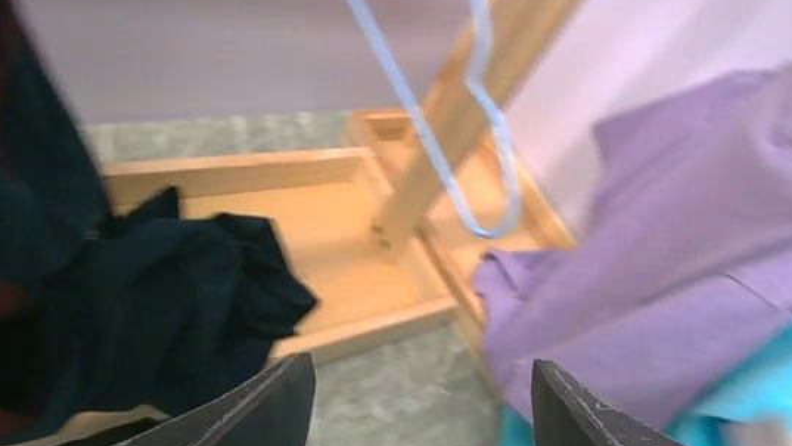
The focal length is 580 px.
| the fabric at [739, 201] side relative to gripper (left/right) | Right. |
| the fabric at [739, 201] along-axis offset from the jaw tips | 0.246 metres. |
